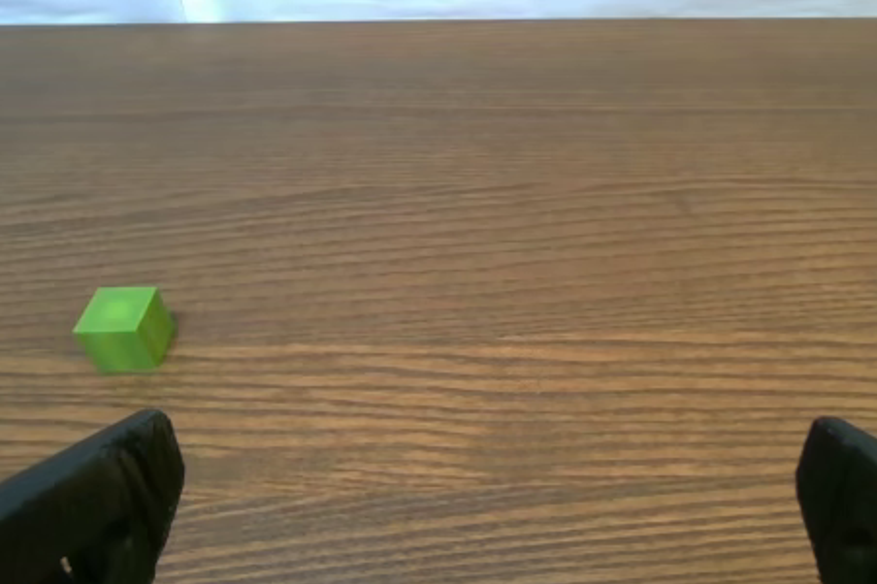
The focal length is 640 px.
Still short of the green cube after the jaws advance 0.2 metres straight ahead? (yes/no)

No

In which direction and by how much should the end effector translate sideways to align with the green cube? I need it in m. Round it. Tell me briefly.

About 0.15 metres to the left.

